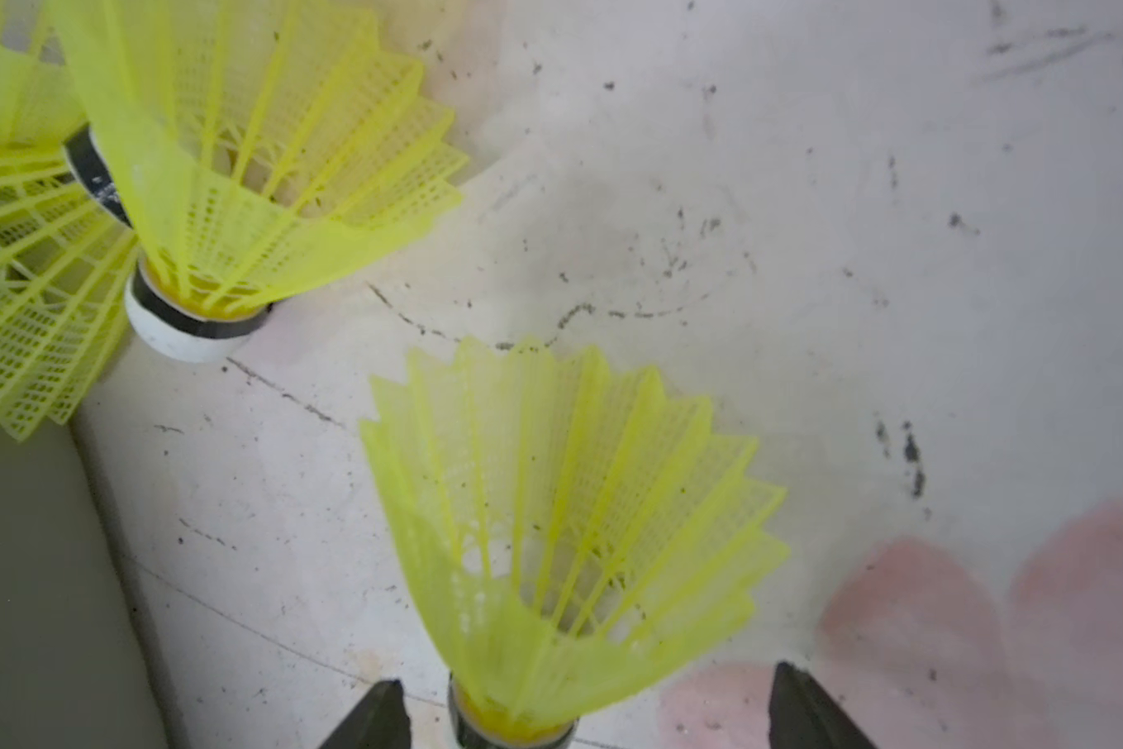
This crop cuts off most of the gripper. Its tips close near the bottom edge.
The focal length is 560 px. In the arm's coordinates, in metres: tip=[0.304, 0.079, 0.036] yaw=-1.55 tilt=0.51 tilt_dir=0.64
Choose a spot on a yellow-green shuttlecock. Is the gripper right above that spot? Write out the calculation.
Yellow-green shuttlecock: pixel (573, 508)
Spot straight below the gripper: (623, 642)
Error right in the image ≈ -0.010 m
Error up in the image ≈ 0.026 m
Image right, in the arm's axes = (cos(yaw), sin(yaw)) = (cos(-1.55), sin(-1.55)) = (0.021, -1.000)
Image up, in the arm's axes = (-sin(yaw), cos(yaw)) = (1.000, 0.021)
Move = error right × image right + error up × image up = -0.010 × (0.021, -1.000) + 0.026 × (1.000, 0.021) = (0.026, 0.011) m
Goal = tip + move = (0.304, 0.079) + (0.026, 0.011) = (0.330, 0.090) m
Distance to move = √(0.026² + 0.011²) = 0.028 m
Lined up (within 0.02 m)? 0.028 ≥ 0.02, so no
